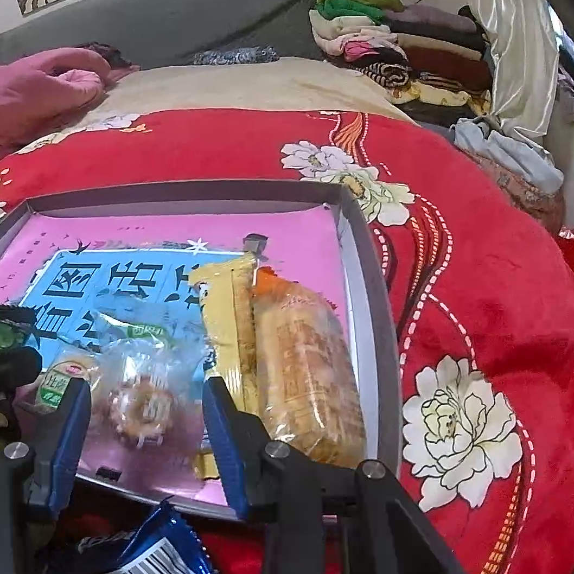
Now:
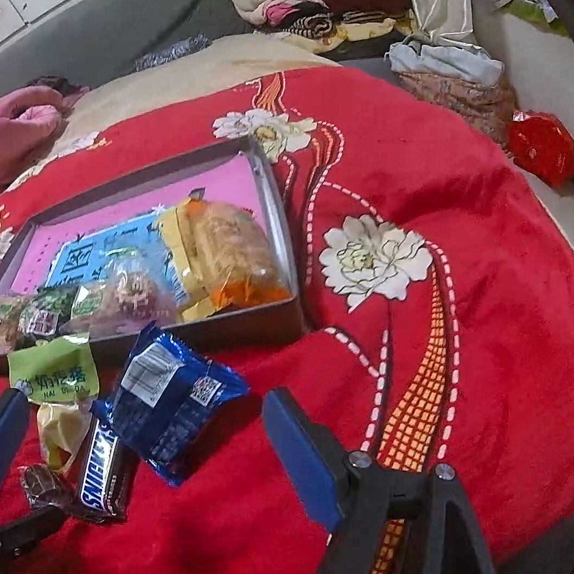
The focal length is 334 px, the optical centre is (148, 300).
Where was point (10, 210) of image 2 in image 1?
[13, 178]
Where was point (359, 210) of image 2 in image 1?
[461, 351]
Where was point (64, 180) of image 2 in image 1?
[84, 160]
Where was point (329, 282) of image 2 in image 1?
[408, 453]
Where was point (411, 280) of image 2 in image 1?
[494, 477]
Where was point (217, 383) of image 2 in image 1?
out of view
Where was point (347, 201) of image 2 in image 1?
[451, 333]
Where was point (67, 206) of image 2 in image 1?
[77, 200]
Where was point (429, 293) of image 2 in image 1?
[506, 503]
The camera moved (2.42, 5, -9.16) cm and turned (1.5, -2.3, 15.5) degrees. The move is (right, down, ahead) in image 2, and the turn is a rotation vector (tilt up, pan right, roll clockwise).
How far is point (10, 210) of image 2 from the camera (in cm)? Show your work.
Same point in image 1: (13, 178)
Lens distortion: too large to triangulate
Depth ≈ 58.0 cm
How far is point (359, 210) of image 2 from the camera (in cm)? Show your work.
Same point in image 1: (461, 351)
Lens distortion: too large to triangulate
Depth ≈ 20.8 cm
